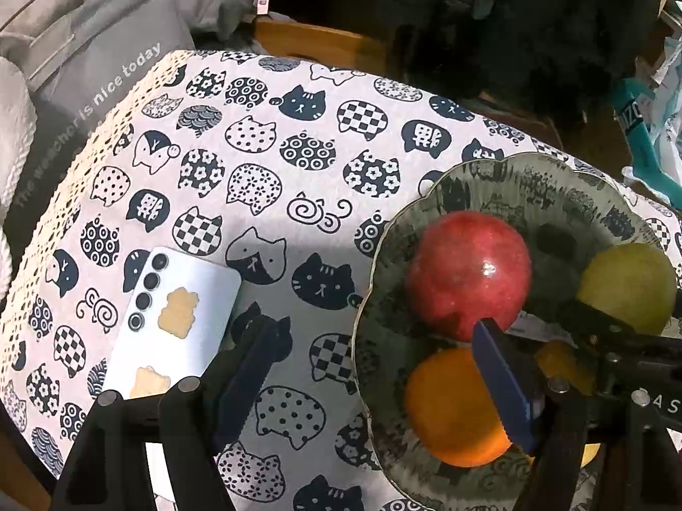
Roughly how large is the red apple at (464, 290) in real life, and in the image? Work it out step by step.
True size ≈ 6.5 cm
Edges: (447, 337), (493, 216)
Apparent size = sqrt((493 - 447)^2 + (337 - 216)^2) = 129 px
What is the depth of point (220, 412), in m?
0.063
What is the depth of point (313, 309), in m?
0.190
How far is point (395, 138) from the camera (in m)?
0.237
